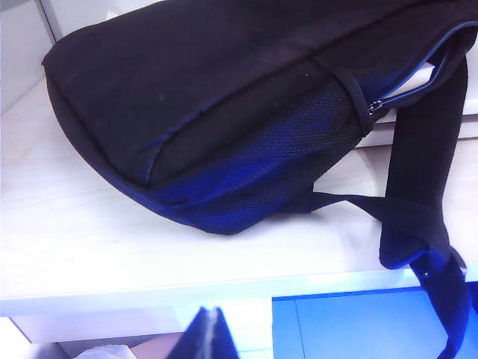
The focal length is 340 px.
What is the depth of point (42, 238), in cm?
30.8
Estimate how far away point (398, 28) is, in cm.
28.7
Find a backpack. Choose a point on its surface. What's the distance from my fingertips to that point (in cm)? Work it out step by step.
Where the fingertips would meet: pixel (212, 316), depth ≈ 9.5 cm
Backpack: pixel (211, 108), depth ≈ 24.5 cm
Forward = object depth - fingertip depth = 24.5 - 9.5 = 15.0 cm
Right of the fingertips ≈ -1.5 cm
Down from the fingertips ≈ -9.0 cm
Total distance = sqrt(forward^2 + right^2 + down^2) = sqrt(15.0^2 + (-1.5)^2 + (-9.0)^2) = 17.6 cm
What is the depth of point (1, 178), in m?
0.384
